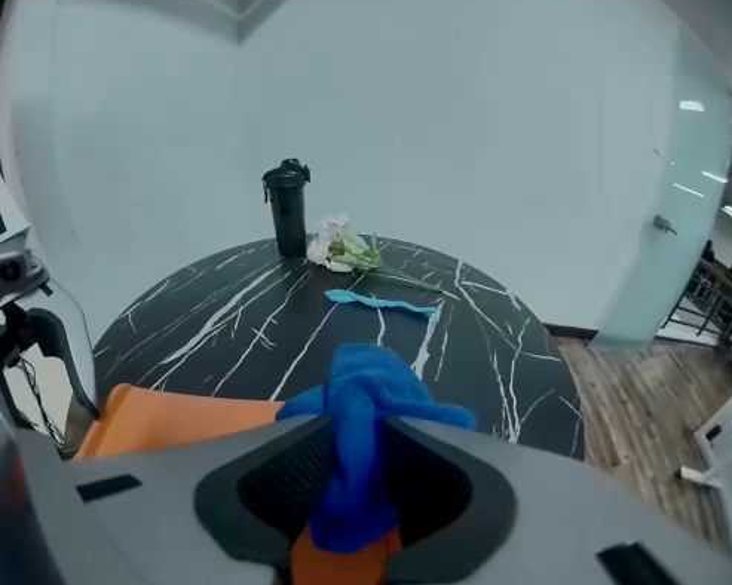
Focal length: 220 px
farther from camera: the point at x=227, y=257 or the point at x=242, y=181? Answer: The point at x=242, y=181.
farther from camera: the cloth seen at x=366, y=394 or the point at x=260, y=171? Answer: The point at x=260, y=171.
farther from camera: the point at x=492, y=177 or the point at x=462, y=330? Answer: The point at x=492, y=177.
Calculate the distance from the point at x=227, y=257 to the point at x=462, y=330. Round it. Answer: Approximately 0.55 meters.
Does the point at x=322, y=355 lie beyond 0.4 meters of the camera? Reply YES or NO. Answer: NO.
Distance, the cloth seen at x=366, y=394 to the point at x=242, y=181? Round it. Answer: Approximately 1.30 meters.
